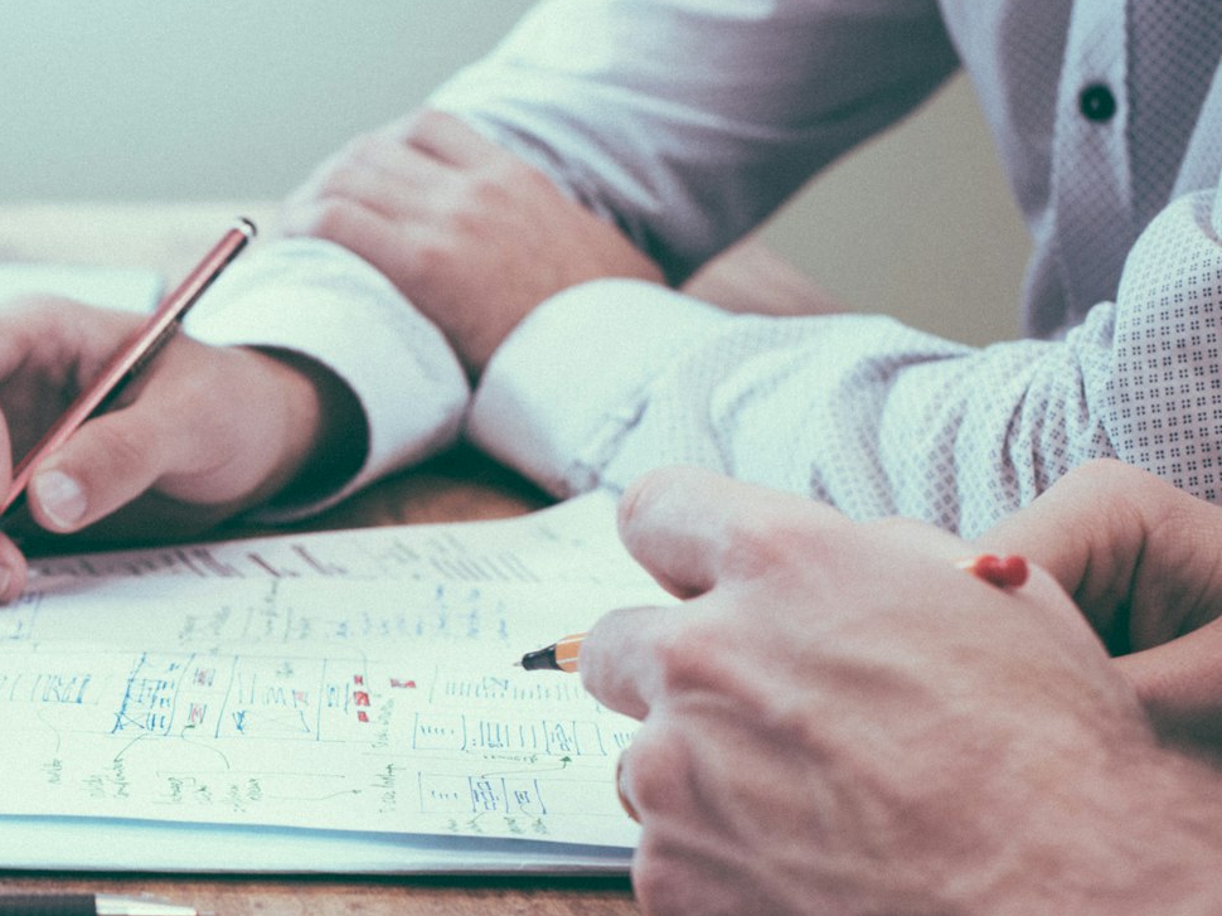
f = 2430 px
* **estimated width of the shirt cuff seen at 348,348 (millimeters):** 77
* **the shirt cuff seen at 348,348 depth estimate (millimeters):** 693
